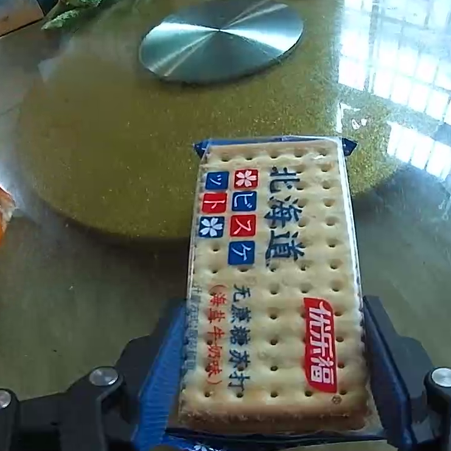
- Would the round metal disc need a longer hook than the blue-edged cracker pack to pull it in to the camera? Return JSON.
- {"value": "yes"}
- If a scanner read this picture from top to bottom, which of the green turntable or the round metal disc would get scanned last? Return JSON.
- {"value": "the green turntable"}
